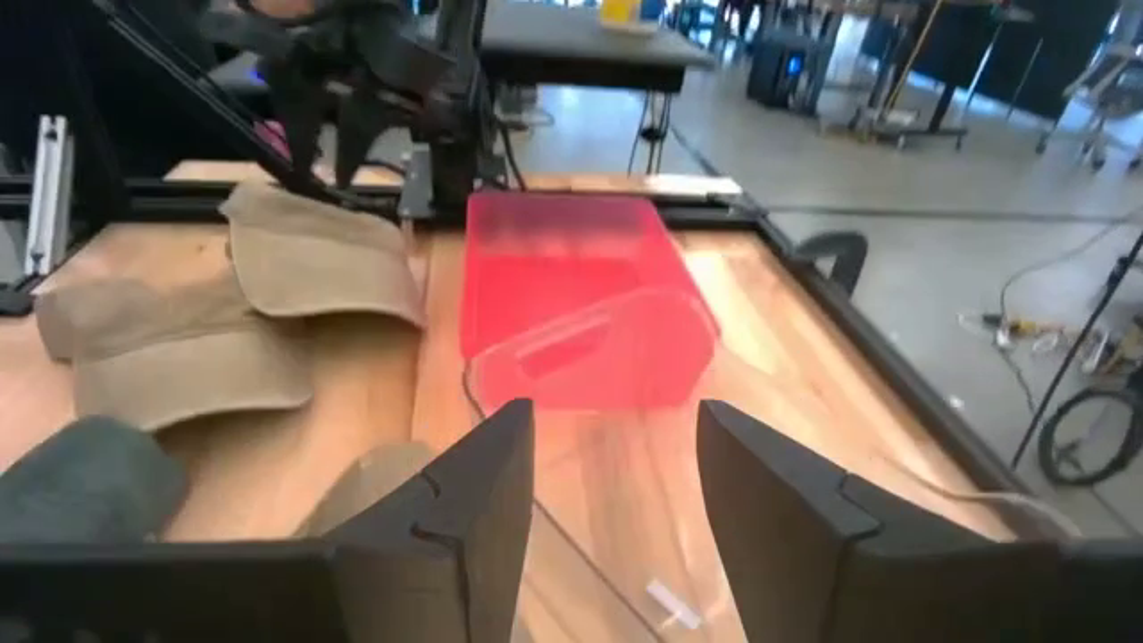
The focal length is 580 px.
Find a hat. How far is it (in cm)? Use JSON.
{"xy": [318, 252], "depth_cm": 44.1}
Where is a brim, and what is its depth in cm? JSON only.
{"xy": [175, 381], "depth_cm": 35.3}
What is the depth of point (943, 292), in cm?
237.2
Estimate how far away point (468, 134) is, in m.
0.612
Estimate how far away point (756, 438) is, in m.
0.087
